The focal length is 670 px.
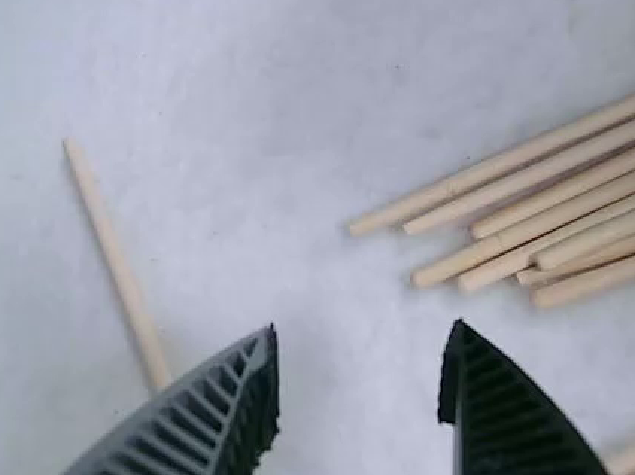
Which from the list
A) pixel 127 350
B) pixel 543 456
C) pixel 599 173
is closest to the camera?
pixel 543 456

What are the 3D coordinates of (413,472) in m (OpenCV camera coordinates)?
(0.024, 0.059, 0.172)

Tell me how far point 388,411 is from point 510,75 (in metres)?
0.11

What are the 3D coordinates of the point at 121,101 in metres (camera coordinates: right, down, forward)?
(-0.069, -0.048, 0.236)

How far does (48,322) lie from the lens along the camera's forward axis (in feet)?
0.70

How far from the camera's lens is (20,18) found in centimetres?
26.3

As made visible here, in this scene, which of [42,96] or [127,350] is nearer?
[127,350]

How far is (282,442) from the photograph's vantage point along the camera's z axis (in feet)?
0.60

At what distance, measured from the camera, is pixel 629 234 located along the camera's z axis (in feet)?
0.57

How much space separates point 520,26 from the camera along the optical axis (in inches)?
8.17

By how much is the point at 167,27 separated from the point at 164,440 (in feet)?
0.60

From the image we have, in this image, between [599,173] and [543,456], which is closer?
[543,456]

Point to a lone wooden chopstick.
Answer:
(115,258)

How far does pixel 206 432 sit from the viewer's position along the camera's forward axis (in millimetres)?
99

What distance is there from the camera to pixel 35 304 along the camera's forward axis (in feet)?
0.71

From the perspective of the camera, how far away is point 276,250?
0.20 metres

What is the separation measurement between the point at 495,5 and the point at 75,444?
184 millimetres

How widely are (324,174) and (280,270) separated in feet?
0.11
